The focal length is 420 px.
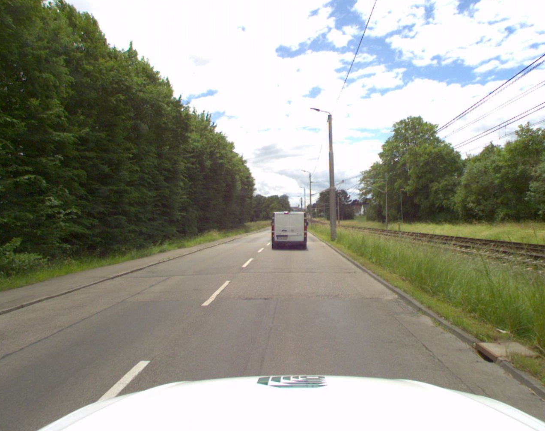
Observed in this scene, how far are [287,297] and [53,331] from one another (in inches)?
160

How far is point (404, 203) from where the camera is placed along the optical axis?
7315 centimetres

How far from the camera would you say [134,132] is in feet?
81.4

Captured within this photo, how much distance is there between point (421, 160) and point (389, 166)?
15545mm

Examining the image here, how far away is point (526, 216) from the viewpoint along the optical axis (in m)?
39.9

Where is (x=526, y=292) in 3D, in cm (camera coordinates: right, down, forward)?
(301, 90, 482)

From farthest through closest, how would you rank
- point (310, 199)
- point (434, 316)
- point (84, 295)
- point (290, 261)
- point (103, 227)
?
point (310, 199)
point (103, 227)
point (290, 261)
point (84, 295)
point (434, 316)

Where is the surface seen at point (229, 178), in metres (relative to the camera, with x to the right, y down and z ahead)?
(-5.62, -4.83, 55.10)

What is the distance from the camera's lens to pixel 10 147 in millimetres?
14521

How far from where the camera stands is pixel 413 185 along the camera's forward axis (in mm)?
60130

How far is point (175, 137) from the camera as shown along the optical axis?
1222 inches

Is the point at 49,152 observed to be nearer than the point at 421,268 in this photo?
No

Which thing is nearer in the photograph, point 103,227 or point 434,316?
point 434,316

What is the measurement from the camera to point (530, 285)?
181 inches

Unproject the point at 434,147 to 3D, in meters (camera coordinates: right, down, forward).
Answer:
(27.34, -11.30, 68.87)

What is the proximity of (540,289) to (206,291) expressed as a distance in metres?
6.44

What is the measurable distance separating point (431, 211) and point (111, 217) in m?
51.2

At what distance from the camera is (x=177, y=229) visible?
112ft

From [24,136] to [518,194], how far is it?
4187 cm

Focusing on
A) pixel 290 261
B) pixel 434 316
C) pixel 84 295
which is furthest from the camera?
pixel 290 261

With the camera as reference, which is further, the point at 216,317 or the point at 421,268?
the point at 421,268

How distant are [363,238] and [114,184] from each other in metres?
13.1

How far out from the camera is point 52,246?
51.6ft
